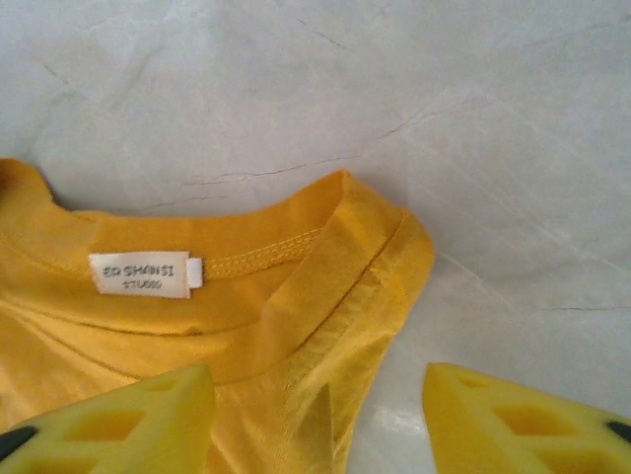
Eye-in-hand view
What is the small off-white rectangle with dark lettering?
It is a clothing label sewn inside the neckline of a garment.

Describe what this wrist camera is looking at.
A mustard-yellow garment lies on a pale grey, marble-patterned surface, with its neckline and the label inside it in view. Two yellow gripper fingers reach in from the bottom left and bottom right. The rest of the surface in view is bare.

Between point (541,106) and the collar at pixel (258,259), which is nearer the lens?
Point (541,106).

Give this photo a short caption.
Gripper above a yellow top

